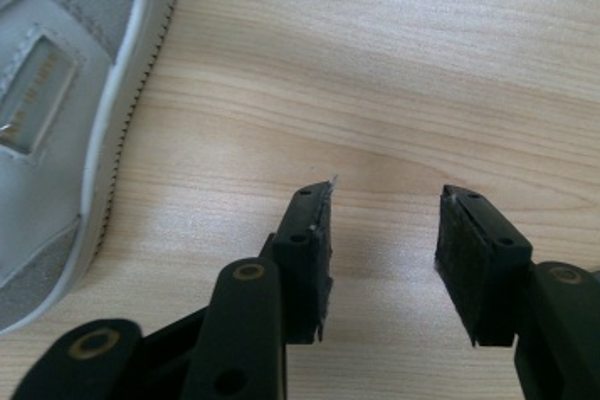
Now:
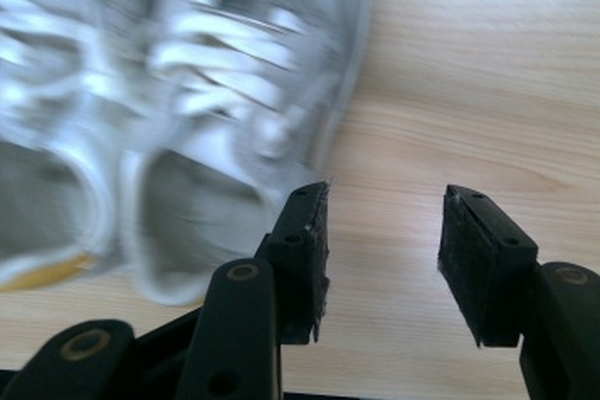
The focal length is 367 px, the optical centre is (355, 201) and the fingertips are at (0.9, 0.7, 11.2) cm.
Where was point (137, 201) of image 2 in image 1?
out of view
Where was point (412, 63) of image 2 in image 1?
[257, 10]
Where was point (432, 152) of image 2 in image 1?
[293, 139]
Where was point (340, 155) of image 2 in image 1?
[157, 141]
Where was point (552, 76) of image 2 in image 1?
[451, 39]
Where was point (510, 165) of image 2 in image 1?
[401, 159]
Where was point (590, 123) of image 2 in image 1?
[503, 105]
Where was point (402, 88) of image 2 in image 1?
[243, 46]
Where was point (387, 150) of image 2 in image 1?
[227, 135]
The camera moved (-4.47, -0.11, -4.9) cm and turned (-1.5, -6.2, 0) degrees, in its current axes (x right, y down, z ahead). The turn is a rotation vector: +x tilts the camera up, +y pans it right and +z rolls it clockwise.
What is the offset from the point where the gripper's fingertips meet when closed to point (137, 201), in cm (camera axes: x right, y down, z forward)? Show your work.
In image 1: out of view, so can't triangulate
Depth ≈ 14.8 cm
Right of the camera = (x - centre x) × depth / focal length = (137 - 355) × 14.8 / 367 = -8.8 cm
Down from the camera = (y - centre y) × depth / focal length = (201 - 201) × 14.8 / 367 = 0.0 cm
Offset = (right, down, depth) - fingertips = (-8.8, 0.0, 14.8) - (0.9, 0.7, 11.2) = (-9.7, -0.7, 3.6) cm
Would closing now pinch that exact spot? no
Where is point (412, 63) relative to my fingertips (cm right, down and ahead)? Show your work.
In image 1: (257, 10)
Lens distortion: small
Corrected for the turn = (257, 10) rotated by (1.5, 6.2, 0) degrees = (297, 2)
Disparity in x = 297 - 412 = -115 px
Pixels from centre = 297 - 355 = -58 px
Depth = (focal length × move right - pixels from centre × move ahead) / disparity = (367 × (-4.47) - (-58) × (-4.9)) / (-115) = (-1640.49 - 284.2) / (-115) = -1924.69 / (-115) = 16.7 cm
Right of the camera = (x - centre x) × depth / focal length = (412 - 355) × 16.7 / 367 = 2.6 cm
Down from the camera = (y - centre y) × depth / focal length = (63 - 201) × 16.7 / 367 = -6.3 cm
Offset = (right, down, depth) - fingertips = (2.6, -6.3, 16.7) - (0.9, 0.7, 11.2) = (1.7, -7.0, 5.5) cm
Would closing now pinch that exact spot? no
